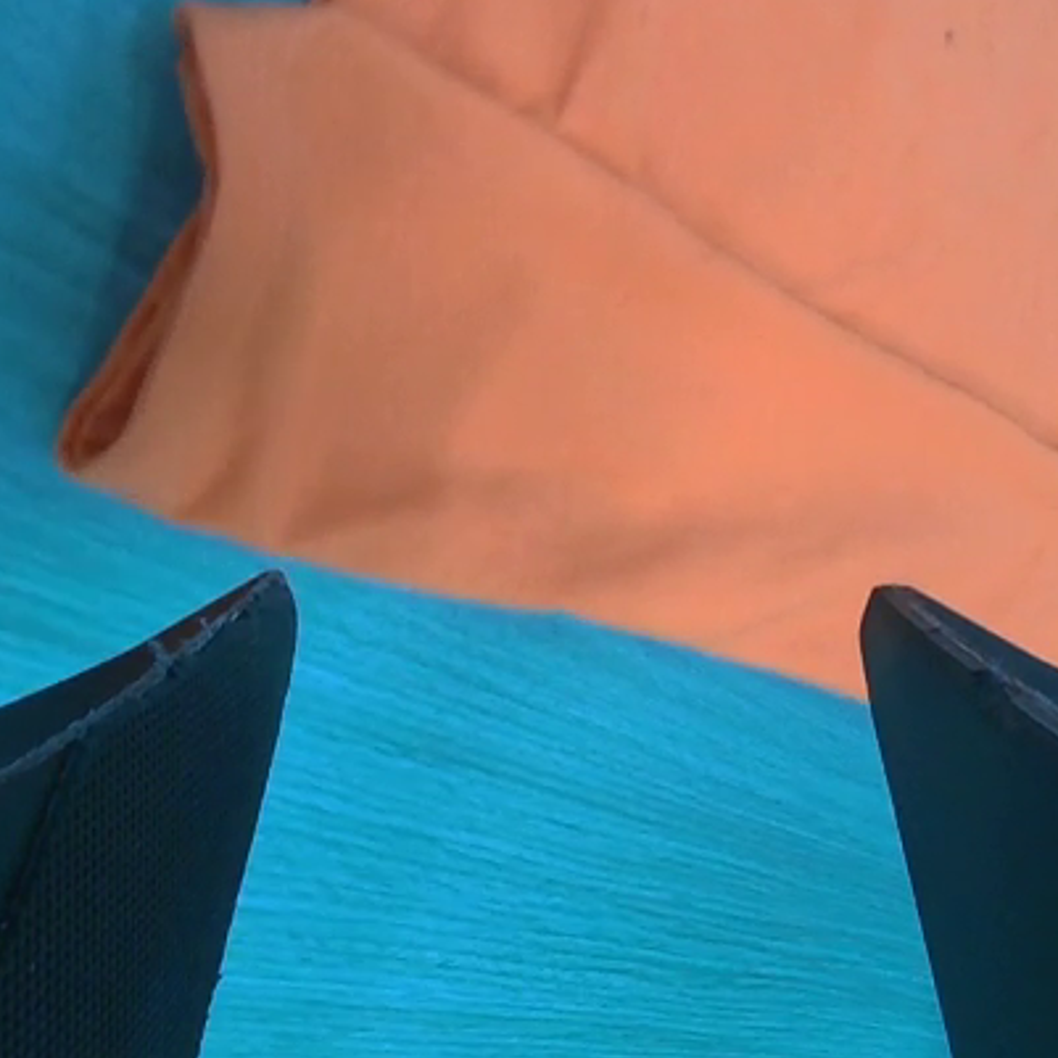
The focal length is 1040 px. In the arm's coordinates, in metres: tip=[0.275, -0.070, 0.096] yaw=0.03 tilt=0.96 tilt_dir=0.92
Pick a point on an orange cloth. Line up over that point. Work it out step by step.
Orange cloth: pixel (716, 236)
Where the gripper would land: (314, 510)
Gap right in the picture ≈ 0.115 m
Gap up in the picture ≈ 0.057 m
Picture right, in the arm's axes = (cos(yaw), sin(yaw)) = (cos(0.03), sin(0.03)) = (1.000, 0.030)
Picture up, in the arm's axes = (-sin(yaw), cos(yaw)) = (-0.030, 1.000)
Move = gap right × picture right + gap up × picture up = 0.115 × (1.000, 0.030) + 0.057 × (-0.030, 1.000) = (0.113, 0.060) m
Goal = tip + move = (0.275, -0.070) + (0.113, 0.060) = (0.388, -0.010) m
Length of the move = √(0.113² + 0.060²) = 0.128 m
Lined up before the move (within 0.02 m)? 0.128 ≥ 0.02, so no
